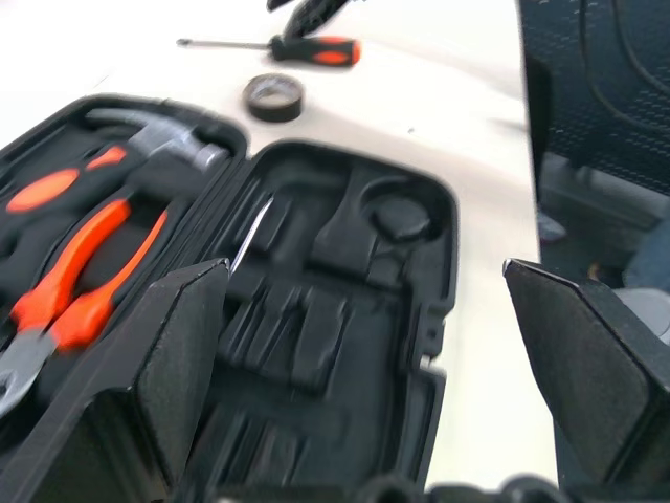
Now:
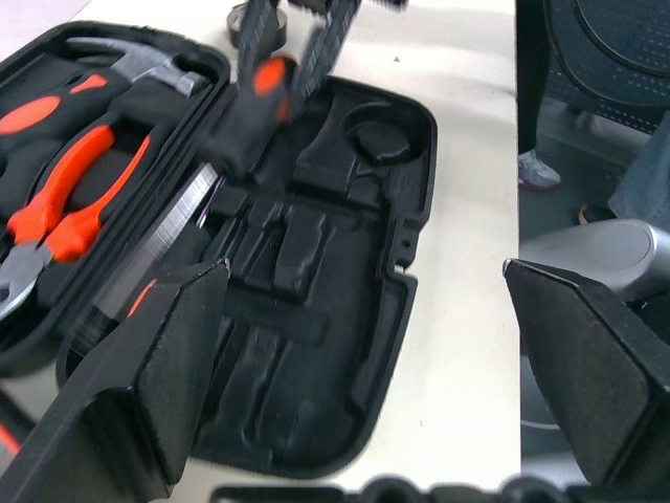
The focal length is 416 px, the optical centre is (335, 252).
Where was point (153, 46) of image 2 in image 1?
[173, 118]
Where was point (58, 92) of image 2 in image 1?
[75, 166]
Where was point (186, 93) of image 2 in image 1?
[205, 166]
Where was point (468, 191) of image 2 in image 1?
[490, 269]
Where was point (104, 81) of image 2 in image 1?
[122, 154]
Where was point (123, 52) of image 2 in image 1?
[143, 124]
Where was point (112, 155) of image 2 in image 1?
[127, 231]
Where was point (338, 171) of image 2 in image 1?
[358, 250]
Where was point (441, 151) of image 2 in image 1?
[460, 226]
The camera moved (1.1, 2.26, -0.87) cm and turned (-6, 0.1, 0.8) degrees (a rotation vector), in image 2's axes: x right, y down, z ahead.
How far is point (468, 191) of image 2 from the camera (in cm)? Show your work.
Same point in image 1: (490, 269)
Lens distortion: small
With the camera's turn undone = (490, 269) rotated by (6, -0.1, -0.8) degrees = (489, 223)
Shift in y = 223 - 191 = 32 px
Pixels from centre = 223 - 252 = -29 px
Depth = (focal length * move down - pixels from centre * move ahead) / shift = (416 * 2.26 - (-29) * (-0.87)) / 32 = (940.16 - 25.23) / 32 = 914.93 / 32 = 28.6 cm
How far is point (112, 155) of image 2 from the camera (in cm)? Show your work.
Same point in image 1: (127, 231)
Lens distortion: small
With the camera's turn undone = (127, 231) rotated by (6, -0.1, -0.8) degrees = (123, 190)
Shift in y = 190 - 155 = 35 px
Pixels from centre = 190 - 252 = -62 px
Depth = (focal length * move down - pixels from centre * move ahead) / shift = (416 * 2.26 - (-62) * (-0.87)) / 35 = (940.16 - 53.94) / 35 = 886.22 / 35 = 25.3 cm
